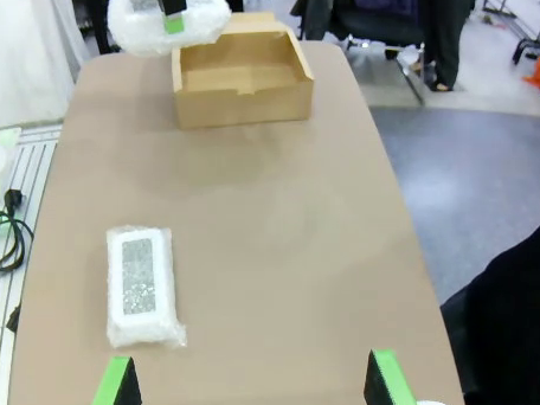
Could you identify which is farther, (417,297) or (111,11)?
(417,297)

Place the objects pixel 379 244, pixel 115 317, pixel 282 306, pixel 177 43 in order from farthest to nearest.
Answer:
pixel 379 244 > pixel 282 306 > pixel 177 43 > pixel 115 317

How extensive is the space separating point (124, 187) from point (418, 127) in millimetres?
1914

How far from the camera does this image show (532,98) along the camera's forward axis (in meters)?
2.610

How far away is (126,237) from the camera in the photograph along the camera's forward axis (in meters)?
0.554

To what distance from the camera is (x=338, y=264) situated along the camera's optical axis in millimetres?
607

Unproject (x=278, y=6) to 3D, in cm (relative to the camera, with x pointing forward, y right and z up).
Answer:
(275.1, 7.3, 133.9)

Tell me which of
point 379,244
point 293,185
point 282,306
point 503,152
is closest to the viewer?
point 282,306

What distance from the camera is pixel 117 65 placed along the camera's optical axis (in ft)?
2.947

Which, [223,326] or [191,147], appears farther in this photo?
[191,147]

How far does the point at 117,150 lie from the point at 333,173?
0.376 metres

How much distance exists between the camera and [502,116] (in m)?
2.414

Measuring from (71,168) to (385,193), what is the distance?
1.762 ft

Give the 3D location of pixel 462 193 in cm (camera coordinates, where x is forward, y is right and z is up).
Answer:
(197.3, 93.8, 5.7)

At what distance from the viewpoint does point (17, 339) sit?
1.657 feet

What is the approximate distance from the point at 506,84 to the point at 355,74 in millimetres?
1181

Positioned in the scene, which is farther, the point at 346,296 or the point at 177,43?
the point at 346,296

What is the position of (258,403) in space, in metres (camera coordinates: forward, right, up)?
(0.480, -0.012, -0.240)

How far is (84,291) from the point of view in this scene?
559 millimetres

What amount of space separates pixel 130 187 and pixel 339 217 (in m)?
0.336

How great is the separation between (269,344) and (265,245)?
0.150m

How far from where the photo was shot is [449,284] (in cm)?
165.3

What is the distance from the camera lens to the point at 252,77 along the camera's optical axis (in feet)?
2.869
